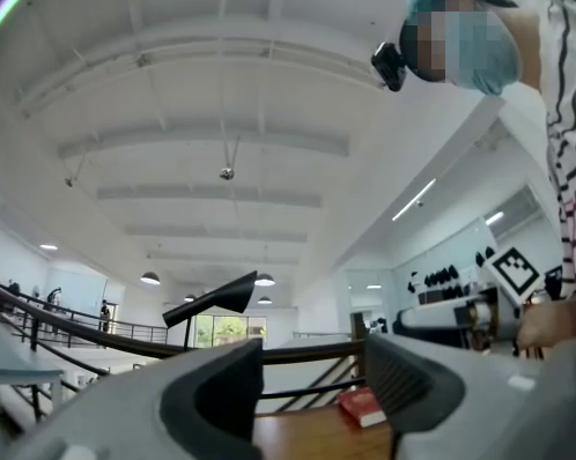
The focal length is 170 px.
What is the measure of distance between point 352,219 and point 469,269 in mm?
2257

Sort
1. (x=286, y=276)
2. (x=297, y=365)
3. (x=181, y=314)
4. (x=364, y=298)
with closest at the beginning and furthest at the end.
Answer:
1. (x=181, y=314)
2. (x=297, y=365)
3. (x=364, y=298)
4. (x=286, y=276)

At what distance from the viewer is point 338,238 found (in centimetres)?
301.1

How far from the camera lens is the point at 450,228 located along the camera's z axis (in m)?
2.421

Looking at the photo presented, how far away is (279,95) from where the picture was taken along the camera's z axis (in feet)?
6.787

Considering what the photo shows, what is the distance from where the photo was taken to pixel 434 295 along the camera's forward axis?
1.045 metres

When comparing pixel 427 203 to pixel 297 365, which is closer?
pixel 297 365

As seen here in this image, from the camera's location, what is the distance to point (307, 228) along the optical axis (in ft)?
16.301

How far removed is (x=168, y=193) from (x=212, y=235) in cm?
167.9

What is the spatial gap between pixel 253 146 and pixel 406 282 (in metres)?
4.245

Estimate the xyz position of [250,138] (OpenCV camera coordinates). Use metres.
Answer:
(-0.578, -1.386, 2.520)

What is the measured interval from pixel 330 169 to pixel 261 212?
1.899 metres

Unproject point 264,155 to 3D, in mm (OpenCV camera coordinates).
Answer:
(-421, -1294, 2966)

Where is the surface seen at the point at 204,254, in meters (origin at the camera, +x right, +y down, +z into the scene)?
(-2.939, 0.815, 5.840)

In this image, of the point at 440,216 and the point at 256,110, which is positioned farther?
the point at 440,216

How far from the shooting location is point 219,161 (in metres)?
3.066

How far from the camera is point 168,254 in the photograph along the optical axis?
5.544 metres

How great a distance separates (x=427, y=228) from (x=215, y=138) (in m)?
4.162

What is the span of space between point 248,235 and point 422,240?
443.2 cm

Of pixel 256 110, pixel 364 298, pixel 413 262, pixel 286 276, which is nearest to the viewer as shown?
pixel 256 110

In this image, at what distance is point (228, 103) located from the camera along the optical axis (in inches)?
85.03

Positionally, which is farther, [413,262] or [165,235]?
[165,235]

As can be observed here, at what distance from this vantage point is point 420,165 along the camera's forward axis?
123.9 centimetres
